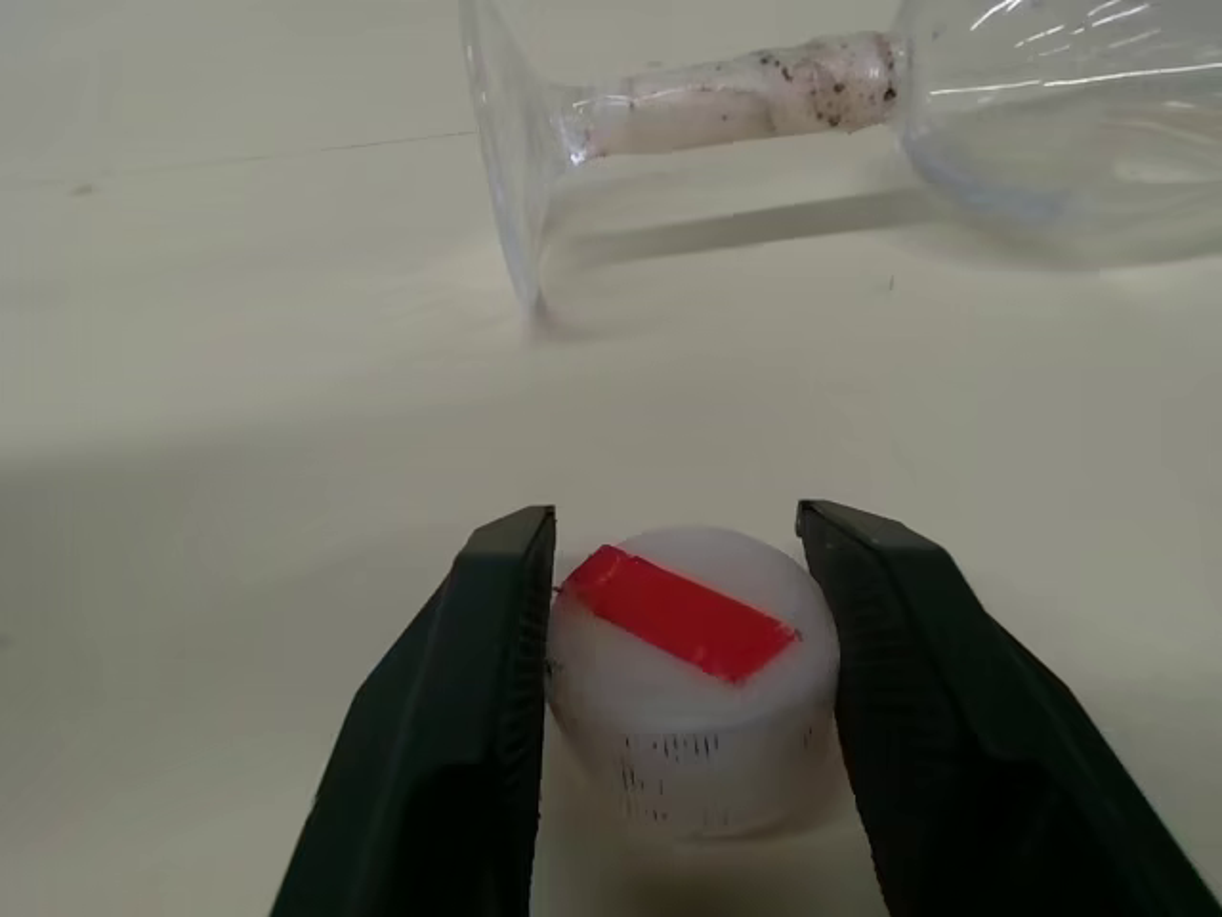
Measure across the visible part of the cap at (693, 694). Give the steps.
True span ≈ 3.6 cm
Edges: (693, 528), (693, 843)
Span in the image = 843 − 528 = 315 px
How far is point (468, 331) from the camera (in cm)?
16.6
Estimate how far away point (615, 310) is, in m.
0.167
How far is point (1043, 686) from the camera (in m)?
0.064
